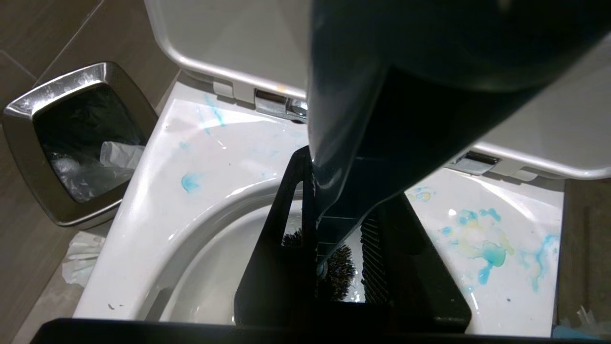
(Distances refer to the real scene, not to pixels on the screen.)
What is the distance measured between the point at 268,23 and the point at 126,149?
45.5cm

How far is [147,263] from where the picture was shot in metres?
0.25

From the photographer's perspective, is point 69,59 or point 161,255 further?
point 69,59

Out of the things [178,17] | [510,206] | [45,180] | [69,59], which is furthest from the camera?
[69,59]

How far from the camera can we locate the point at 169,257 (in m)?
0.26

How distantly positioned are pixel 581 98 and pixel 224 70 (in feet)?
0.88

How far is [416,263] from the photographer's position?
0.08m

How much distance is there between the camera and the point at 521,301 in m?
0.26

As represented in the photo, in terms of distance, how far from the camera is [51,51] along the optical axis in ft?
1.57

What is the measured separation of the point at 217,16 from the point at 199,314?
297mm

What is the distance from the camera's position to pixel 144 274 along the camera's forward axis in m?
0.25

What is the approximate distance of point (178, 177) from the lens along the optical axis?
11.02 inches

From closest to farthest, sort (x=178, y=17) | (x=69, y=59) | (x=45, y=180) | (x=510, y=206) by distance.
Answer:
(x=178, y=17)
(x=510, y=206)
(x=45, y=180)
(x=69, y=59)

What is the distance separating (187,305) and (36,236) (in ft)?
1.46

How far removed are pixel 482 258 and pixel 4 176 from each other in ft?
2.17

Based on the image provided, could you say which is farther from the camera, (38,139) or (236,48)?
(38,139)

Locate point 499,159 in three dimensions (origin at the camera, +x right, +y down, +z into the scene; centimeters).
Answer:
(17.4, -1.0, 27.6)

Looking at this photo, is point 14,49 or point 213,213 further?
point 14,49

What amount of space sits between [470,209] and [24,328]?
814 mm

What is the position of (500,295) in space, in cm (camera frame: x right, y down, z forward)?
(16.9, 10.9, 26.5)

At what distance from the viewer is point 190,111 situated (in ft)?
0.99

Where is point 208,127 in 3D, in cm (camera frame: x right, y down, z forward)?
(-9.6, -4.2, 29.8)

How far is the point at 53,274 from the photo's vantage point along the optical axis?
0.62m
